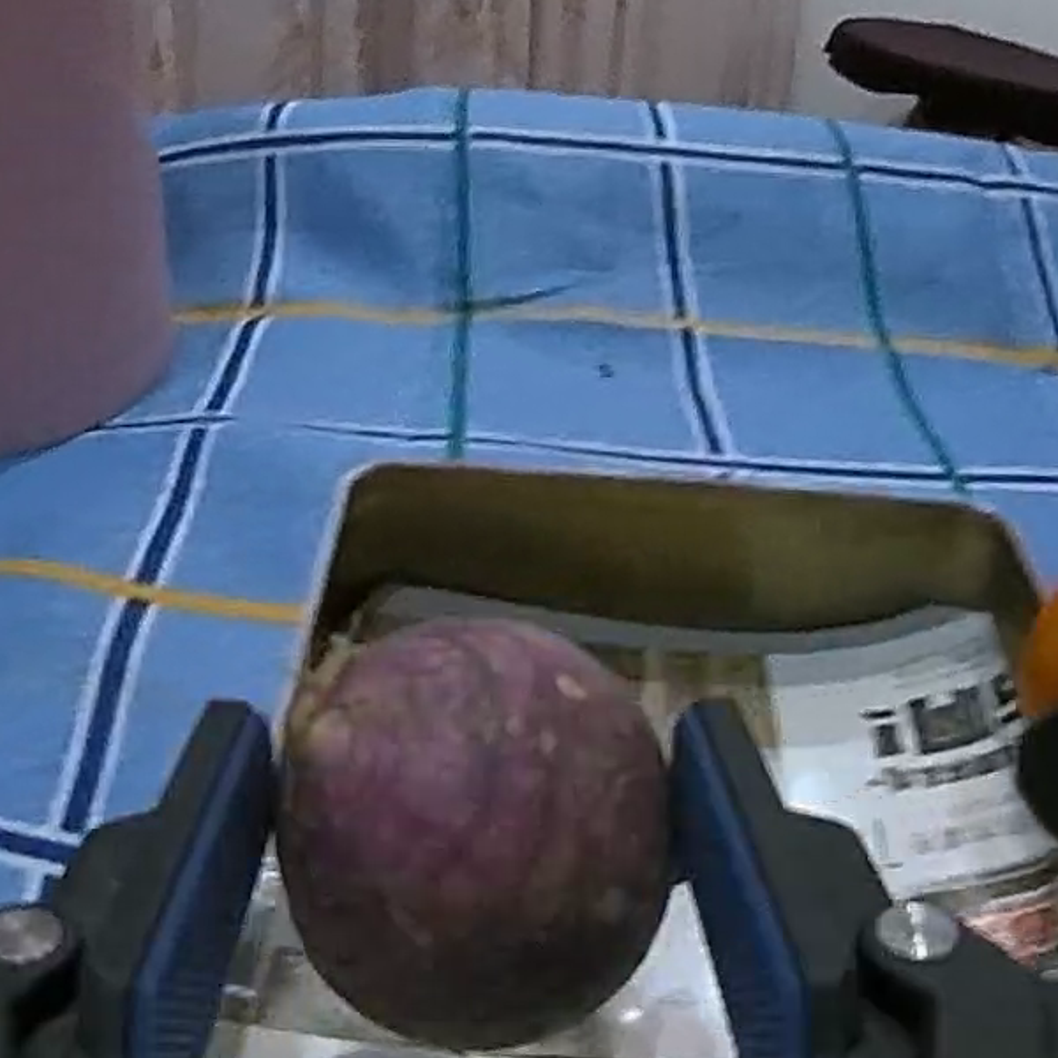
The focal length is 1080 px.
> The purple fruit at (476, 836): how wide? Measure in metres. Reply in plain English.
Edge to edge, the purple fruit at (476, 836) spans 0.041 metres.
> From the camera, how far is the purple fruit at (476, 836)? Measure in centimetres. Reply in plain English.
In camera coordinates, the purple fruit at (476, 836) has a depth of 9.9 centimetres.
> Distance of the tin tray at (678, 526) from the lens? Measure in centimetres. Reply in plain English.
The range from the camera to the tin tray at (678, 526) is 23.5 centimetres.
